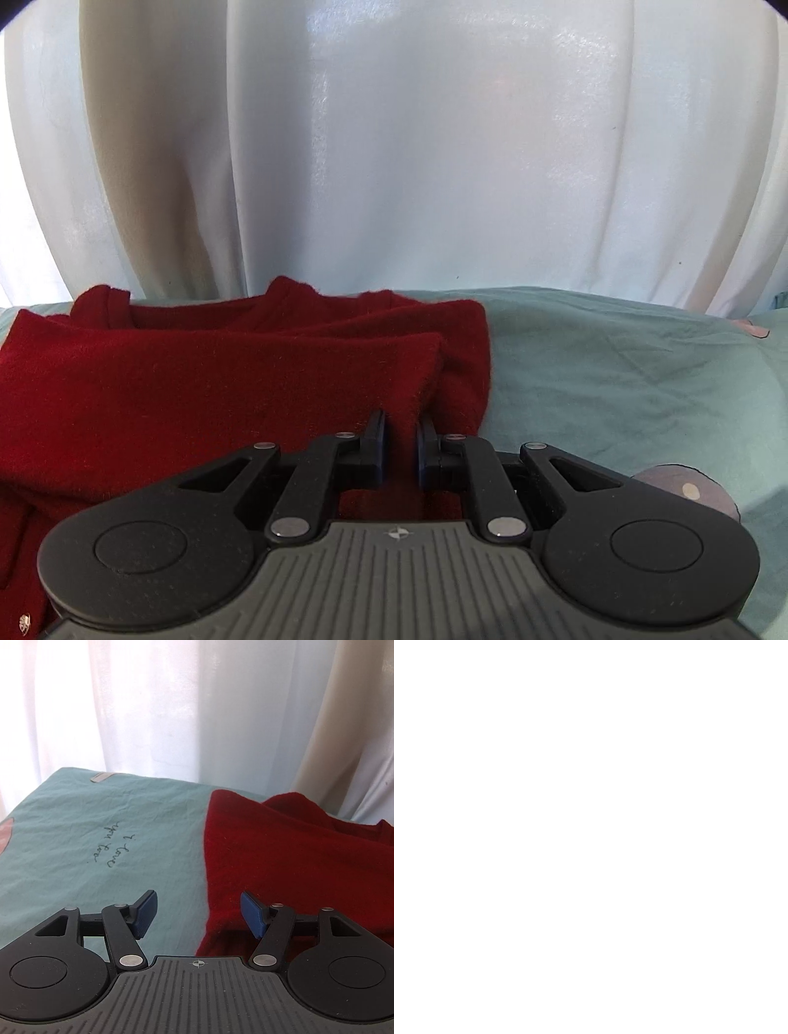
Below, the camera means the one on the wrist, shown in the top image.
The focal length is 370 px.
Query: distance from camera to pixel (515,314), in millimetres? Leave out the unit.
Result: 245
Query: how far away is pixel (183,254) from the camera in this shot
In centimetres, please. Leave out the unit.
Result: 27.7
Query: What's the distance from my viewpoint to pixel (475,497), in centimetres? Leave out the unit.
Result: 6.4
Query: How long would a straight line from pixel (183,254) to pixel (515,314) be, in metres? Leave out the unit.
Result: 0.285
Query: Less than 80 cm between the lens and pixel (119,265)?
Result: Yes
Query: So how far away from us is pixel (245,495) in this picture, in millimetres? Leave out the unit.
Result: 63
